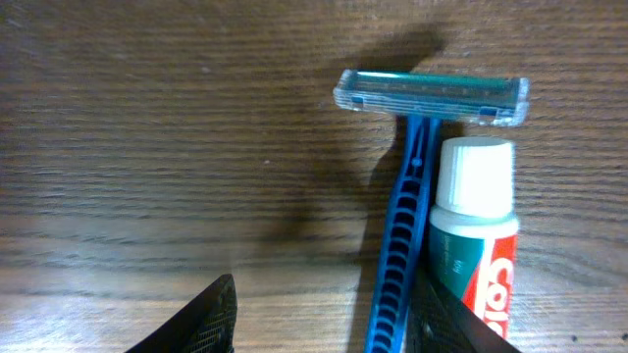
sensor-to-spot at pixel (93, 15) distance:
8.7cm
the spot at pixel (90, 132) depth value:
9.4cm
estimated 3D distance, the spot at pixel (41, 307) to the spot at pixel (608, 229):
18.9cm
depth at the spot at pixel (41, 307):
10.5cm
